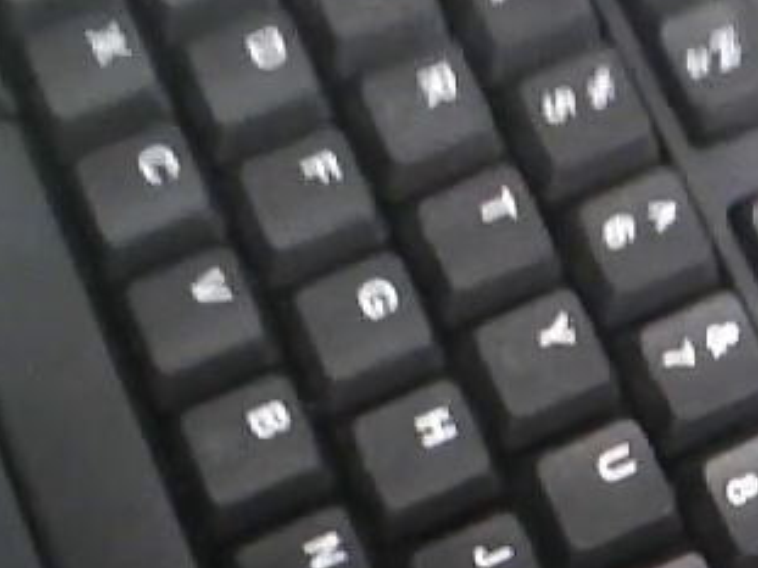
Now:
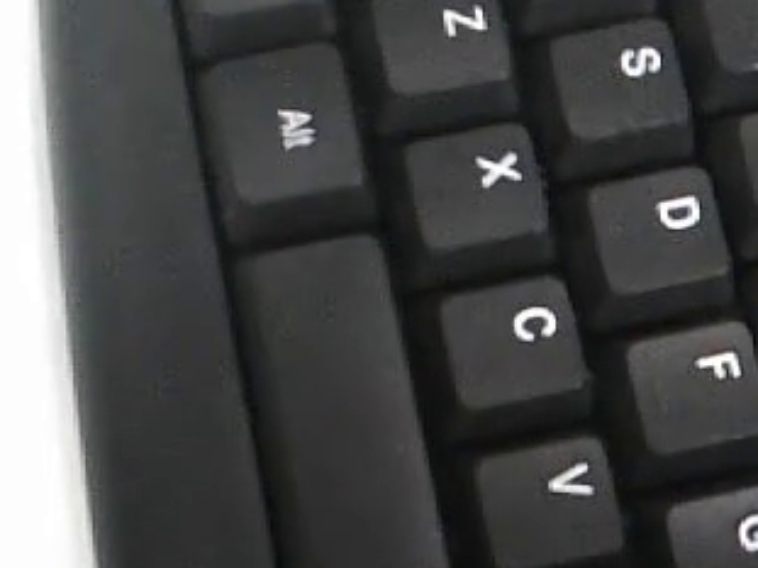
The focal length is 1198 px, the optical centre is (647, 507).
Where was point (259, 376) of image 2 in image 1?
out of view
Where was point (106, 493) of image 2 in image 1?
out of view
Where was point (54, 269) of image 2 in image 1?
out of view
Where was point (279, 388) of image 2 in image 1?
out of view
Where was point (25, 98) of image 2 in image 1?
out of view
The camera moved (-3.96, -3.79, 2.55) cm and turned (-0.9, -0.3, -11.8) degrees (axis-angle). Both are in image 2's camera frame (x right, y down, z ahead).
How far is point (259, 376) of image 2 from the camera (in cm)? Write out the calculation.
Match in image 1: out of view, so can't triangulate
Estimated depth ≈ 13.2 cm
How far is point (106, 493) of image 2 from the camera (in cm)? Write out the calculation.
Match in image 1: out of view, so can't triangulate
Estimated depth ≈ 13.3 cm
